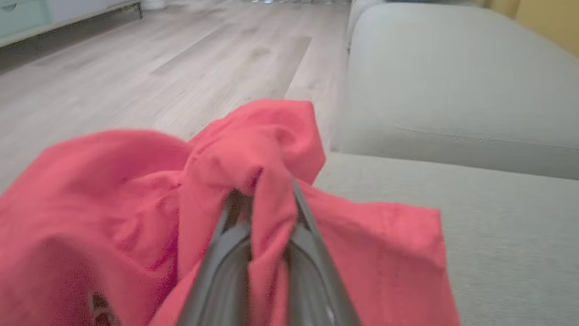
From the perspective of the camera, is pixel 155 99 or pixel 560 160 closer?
pixel 560 160

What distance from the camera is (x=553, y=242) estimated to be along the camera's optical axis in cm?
29.6

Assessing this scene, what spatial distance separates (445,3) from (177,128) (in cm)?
125.6

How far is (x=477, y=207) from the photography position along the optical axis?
1.107 ft

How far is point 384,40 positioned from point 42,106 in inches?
53.63

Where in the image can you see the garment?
(101,221)

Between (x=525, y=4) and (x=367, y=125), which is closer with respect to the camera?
(x=367, y=125)

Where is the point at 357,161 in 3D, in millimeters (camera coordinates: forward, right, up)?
(414, 82, 2)

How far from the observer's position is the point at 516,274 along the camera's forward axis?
26.7 cm

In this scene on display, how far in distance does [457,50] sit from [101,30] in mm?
2492

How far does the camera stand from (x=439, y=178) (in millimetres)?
381

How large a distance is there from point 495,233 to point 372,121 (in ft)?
1.079

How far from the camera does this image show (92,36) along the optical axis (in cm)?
222.9

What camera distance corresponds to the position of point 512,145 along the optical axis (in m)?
0.535

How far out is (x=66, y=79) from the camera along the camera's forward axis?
1576 mm

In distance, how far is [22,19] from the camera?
5.451 feet

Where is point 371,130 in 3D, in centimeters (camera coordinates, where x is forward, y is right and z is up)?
(59.9, 14.2, 5.7)

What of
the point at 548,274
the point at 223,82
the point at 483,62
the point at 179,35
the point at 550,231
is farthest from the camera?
the point at 179,35
